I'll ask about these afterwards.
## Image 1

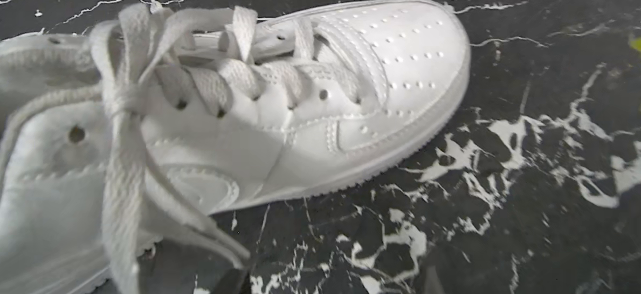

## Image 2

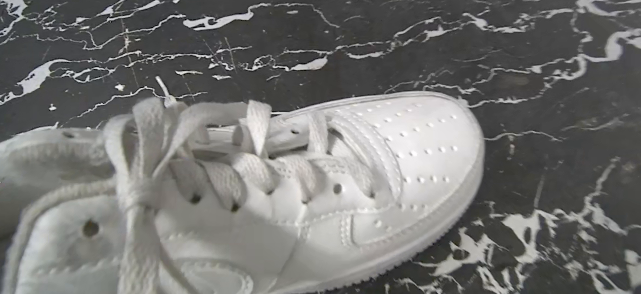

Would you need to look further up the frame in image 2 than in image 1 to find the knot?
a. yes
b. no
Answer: b. no
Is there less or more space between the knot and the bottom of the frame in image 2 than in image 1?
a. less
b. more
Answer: a. less
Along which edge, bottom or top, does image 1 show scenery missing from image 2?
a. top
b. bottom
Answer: b. bottom
